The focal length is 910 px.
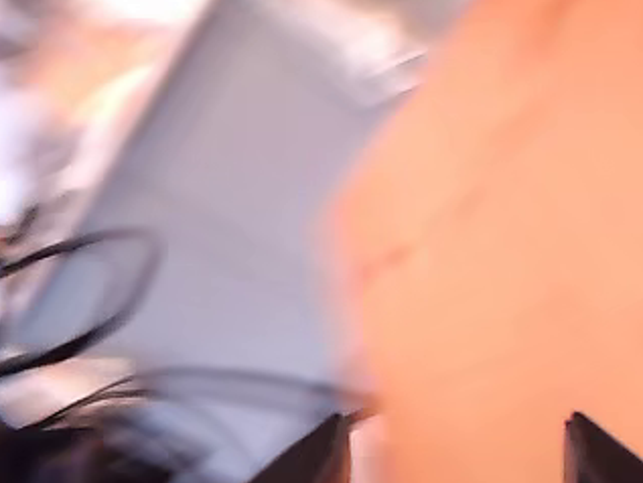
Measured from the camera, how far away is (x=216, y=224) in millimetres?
2205

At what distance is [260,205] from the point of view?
2.200 m

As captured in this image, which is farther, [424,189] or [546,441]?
[424,189]

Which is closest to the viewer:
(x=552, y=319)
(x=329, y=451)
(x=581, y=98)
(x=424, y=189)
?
(x=329, y=451)

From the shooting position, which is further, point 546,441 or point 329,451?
point 546,441

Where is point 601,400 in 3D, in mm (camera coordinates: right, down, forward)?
(119, 68, 381)

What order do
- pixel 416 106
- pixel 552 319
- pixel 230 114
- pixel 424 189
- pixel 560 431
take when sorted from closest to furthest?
1. pixel 560 431
2. pixel 552 319
3. pixel 424 189
4. pixel 416 106
5. pixel 230 114

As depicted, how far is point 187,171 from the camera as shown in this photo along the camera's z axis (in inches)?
85.16

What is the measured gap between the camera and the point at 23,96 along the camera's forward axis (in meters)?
2.573

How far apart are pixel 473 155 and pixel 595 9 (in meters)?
0.128

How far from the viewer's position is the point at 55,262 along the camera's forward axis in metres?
2.224

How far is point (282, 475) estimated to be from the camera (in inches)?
4.37

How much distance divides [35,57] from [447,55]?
1954mm

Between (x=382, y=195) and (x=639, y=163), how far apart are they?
345 mm

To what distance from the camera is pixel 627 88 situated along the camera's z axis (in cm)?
49.6

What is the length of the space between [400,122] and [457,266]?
28.5cm

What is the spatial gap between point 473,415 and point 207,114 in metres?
1.734

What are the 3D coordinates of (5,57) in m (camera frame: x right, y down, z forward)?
(-0.814, -0.477, 2.535)

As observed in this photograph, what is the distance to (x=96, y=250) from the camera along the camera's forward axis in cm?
221.2

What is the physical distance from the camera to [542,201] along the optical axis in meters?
0.516

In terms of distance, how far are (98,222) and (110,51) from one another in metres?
0.561

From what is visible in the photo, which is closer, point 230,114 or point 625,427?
point 625,427

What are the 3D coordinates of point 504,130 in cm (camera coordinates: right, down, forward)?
(12.4, -7.5, 61.4)
